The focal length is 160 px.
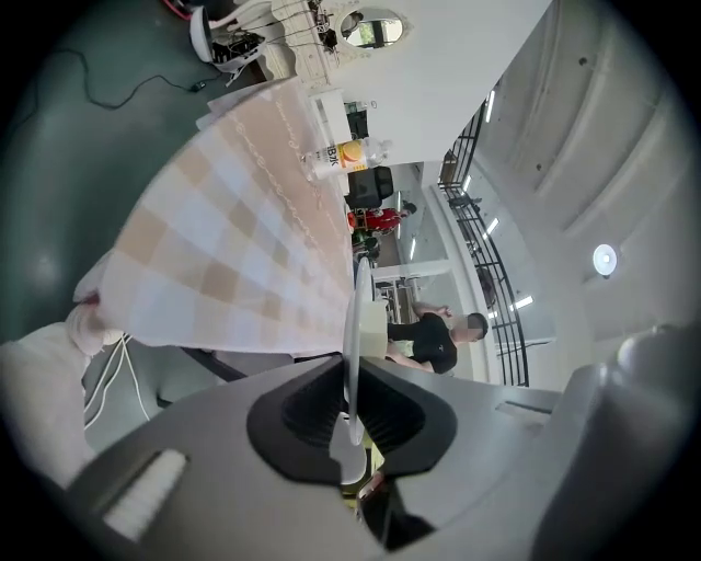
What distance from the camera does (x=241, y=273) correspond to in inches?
5.39

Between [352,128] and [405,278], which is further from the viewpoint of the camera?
[405,278]

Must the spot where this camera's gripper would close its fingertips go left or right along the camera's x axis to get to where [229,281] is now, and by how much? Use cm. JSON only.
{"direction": "left", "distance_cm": 11.1}

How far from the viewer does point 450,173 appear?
3.61 meters

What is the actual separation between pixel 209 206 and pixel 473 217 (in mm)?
5056

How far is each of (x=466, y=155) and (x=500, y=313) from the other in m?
3.88

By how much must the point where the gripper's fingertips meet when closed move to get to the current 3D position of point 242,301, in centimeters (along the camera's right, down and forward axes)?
(-10.5, -3.2, 2.4)

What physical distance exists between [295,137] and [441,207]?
4.16 metres

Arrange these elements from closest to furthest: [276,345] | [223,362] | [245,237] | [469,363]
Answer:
[245,237] → [276,345] → [223,362] → [469,363]

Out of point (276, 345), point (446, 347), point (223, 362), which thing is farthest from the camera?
point (446, 347)

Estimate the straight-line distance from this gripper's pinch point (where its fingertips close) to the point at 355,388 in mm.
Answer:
30

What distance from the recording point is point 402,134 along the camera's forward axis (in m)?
1.59

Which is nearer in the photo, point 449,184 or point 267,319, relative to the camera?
point 267,319

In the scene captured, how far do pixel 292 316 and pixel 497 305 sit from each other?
13.568ft

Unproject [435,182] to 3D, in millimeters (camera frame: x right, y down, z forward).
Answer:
(2204, -2489, 3688)

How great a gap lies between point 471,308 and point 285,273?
3338 millimetres

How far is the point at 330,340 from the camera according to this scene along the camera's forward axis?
0.34m

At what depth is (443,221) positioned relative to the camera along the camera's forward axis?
11.049 ft

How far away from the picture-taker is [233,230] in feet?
0.43

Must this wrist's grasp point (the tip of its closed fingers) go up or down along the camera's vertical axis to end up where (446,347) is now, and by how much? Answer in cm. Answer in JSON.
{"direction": "down", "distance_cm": 42.4}

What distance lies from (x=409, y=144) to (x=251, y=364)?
2576 mm

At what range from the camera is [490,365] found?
2152 millimetres

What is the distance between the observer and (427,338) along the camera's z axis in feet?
3.46

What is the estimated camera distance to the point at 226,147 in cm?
11.3

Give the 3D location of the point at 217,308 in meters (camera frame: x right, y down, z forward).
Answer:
(-0.102, 0.024, 0.107)

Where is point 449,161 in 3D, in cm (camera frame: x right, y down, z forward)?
(247.7, -291.7, 327.9)

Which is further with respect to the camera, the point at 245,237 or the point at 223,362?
the point at 223,362
